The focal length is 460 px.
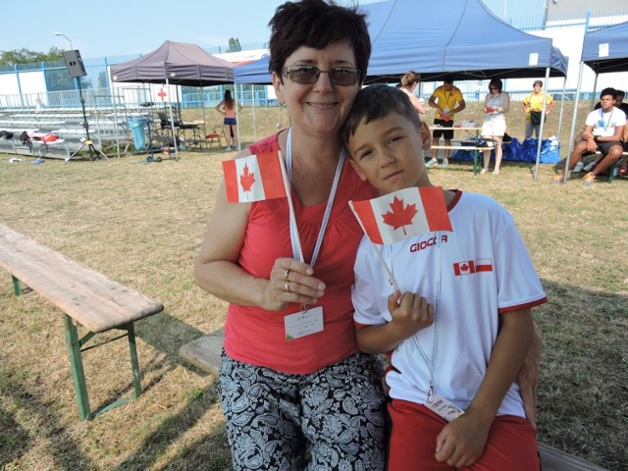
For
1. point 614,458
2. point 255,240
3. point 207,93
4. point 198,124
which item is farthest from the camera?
point 207,93

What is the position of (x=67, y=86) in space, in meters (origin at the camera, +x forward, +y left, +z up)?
(29.00, 15.47, 9.32)

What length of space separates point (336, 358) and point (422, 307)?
44cm

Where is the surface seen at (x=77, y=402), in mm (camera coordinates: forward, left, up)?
(2654, 1360, -960)

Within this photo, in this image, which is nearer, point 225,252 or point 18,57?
point 225,252

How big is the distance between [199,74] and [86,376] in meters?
10.9

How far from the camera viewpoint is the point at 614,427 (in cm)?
236

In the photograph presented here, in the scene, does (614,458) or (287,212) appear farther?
(614,458)

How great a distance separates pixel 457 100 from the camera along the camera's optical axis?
388 inches

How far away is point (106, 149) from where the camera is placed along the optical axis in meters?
14.4

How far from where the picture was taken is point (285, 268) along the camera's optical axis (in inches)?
52.3

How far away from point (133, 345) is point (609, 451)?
2516 millimetres

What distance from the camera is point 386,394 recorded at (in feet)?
5.30

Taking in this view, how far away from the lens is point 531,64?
790 cm

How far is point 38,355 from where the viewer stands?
10.4 ft

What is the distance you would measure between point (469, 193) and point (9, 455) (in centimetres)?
248

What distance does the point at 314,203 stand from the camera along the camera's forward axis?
160 cm

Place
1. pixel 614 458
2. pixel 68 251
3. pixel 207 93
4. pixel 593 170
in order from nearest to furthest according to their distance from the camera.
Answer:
pixel 614 458, pixel 68 251, pixel 593 170, pixel 207 93

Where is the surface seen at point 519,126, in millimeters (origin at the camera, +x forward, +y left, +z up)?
(16469, -7319, 3895)

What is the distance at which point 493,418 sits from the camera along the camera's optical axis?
1314 millimetres

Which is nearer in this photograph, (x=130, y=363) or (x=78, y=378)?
(x=78, y=378)

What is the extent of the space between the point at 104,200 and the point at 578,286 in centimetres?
700

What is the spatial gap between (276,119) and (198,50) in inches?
262
